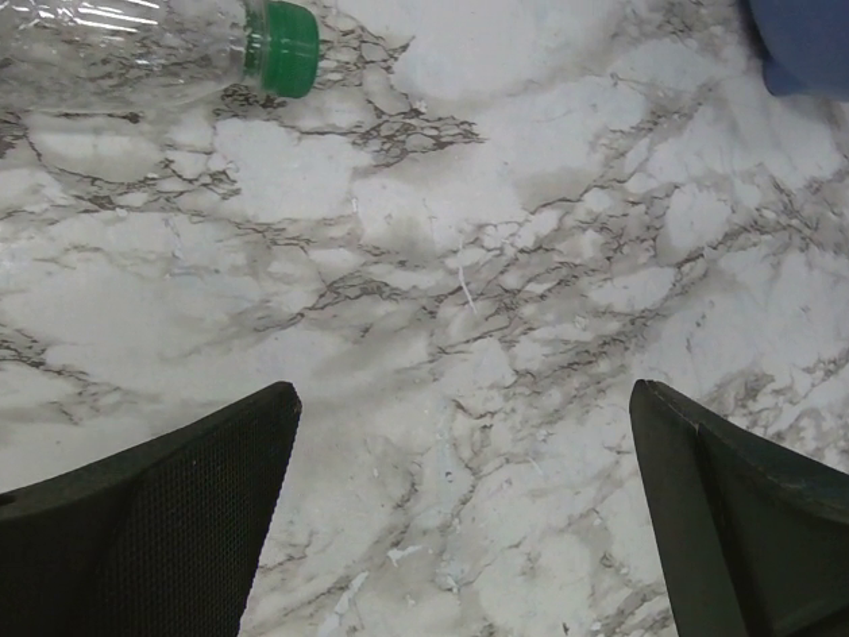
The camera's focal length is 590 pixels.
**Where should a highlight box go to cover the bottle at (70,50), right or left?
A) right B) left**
B

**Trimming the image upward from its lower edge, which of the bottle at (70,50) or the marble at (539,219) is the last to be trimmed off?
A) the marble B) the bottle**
B

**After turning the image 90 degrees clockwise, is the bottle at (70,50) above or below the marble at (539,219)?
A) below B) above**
B

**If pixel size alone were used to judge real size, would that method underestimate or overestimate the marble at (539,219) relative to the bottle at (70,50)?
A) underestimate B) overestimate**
A

